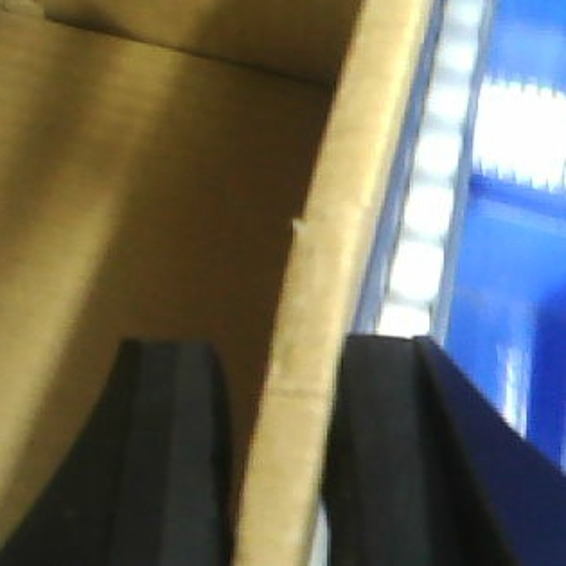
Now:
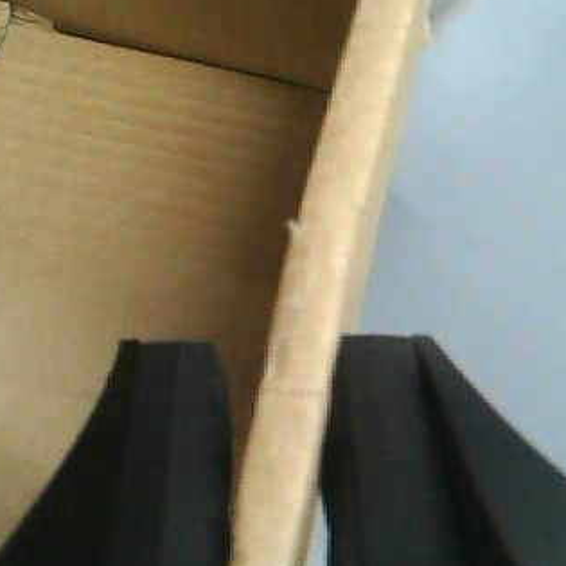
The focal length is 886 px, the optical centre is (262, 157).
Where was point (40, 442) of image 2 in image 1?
[38, 324]
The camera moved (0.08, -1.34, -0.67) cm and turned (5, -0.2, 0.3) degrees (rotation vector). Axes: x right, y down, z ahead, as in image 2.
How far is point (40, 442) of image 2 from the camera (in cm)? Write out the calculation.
In image 1: (38, 324)
Lens distortion: small
Corrected for the turn = (38, 324) rotated by (-5, 0.2, -0.3) degrees = (38, 407)
Shift in y = 407 - 442 = -35 px
Pixels from centre = 407 - 157 = 250 px
Depth = (focal length * move down - pixels from centre * move ahead) / shift = (886 * (-1.34) - 250 * (-0.67)) / (-35) = (-1187.24 - (-167.5)) / (-35) = -1019.74 / (-35) = 29.1 cm
